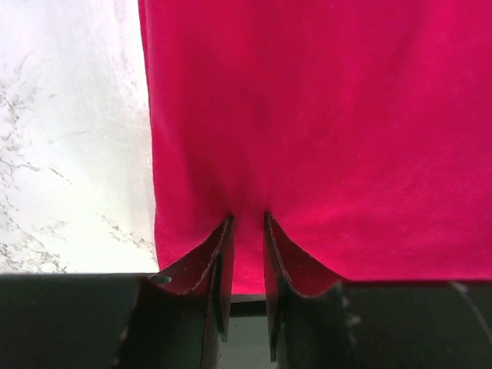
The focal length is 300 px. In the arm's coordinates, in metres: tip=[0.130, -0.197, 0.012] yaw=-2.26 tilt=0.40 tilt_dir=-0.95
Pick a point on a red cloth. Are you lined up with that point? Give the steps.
Red cloth: pixel (337, 117)
Going straight down, the gripper lands at: (246, 223)
Gap right in the image ~ 0.036 m
Gap up in the image ~ 0.053 m
Image right, in the arm's axes = (cos(yaw), sin(yaw)) = (cos(-2.26), sin(-2.26)) = (-0.636, -0.772)
Image up, in the arm's axes = (-sin(yaw), cos(yaw)) = (0.772, -0.636)
Move = gap right * image right + gap up * image up = 0.036 * (-0.636, -0.772) + 0.053 * (0.772, -0.636) = (0.018, -0.061) m
New position = tip + move = (0.130, -0.197) + (0.018, -0.061) = (0.148, -0.258) m
Length of the move = sqrt(0.018**2 + (-0.061)**2) = 0.064 m
Lined up (within 0.02 m)? 0.064 >= 0.02, so no
